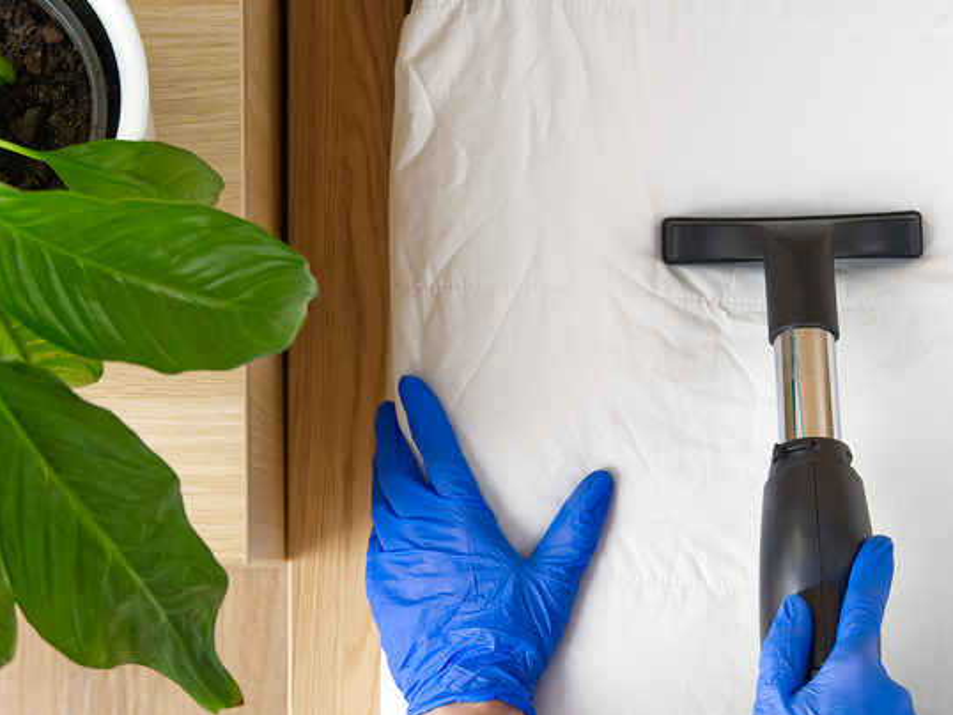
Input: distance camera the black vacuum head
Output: 84.6 centimeters
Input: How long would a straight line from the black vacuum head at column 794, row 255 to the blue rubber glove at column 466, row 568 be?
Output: 29.4 centimeters
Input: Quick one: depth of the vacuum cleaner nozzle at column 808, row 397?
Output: 81.0 centimeters
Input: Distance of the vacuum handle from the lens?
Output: 77.8 centimeters
